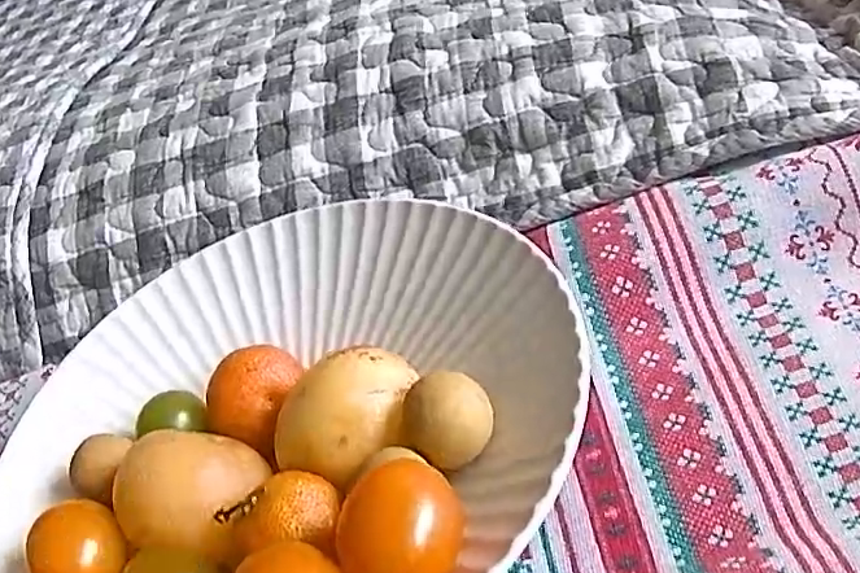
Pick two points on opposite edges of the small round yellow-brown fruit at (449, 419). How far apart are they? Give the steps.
Physical size ≈ 2.6 cm
Endpoints: (410, 387), (484, 447)
Apparent size = √((484 − 410)² + (447 − 387)²) = 95 px
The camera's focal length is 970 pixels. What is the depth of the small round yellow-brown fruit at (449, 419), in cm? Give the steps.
Distance = focal length × physical size ÷ apparent size = 970 × 2.6 ÷ 95 = 26.5 cm
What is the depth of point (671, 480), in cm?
27.4
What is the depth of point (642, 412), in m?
0.29
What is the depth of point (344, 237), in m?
0.34
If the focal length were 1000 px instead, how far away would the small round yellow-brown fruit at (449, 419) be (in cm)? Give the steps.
Distance = focal length × physical size ÷ apparent size = 1000 × 2.6 ÷ 95 = 27.4 cm
